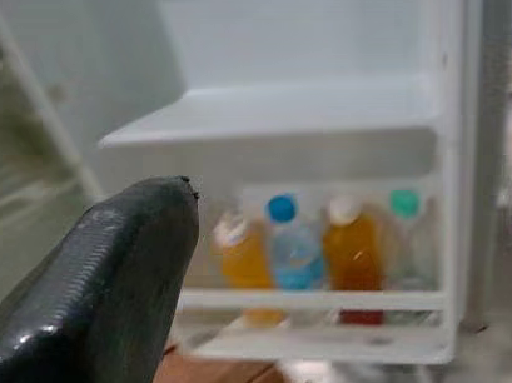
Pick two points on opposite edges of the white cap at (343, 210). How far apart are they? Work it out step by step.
Physical size ≈ 3.5 cm
Edge pixels: (328, 210), (361, 210)
Size in pixels = 361 - 328 = 33 px
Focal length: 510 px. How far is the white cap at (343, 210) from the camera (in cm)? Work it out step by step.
Distance from the camera = focal length · physical size / size in pixels = 510 · 3.5 / 33 = 54.1 cm
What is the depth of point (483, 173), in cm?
44.0
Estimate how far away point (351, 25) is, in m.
0.44
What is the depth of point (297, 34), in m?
0.45
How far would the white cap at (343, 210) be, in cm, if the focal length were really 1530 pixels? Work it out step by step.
Distance from the camera = focal length · physical size / size in pixels = 1530 · 3.5 / 33 = 162.3 cm
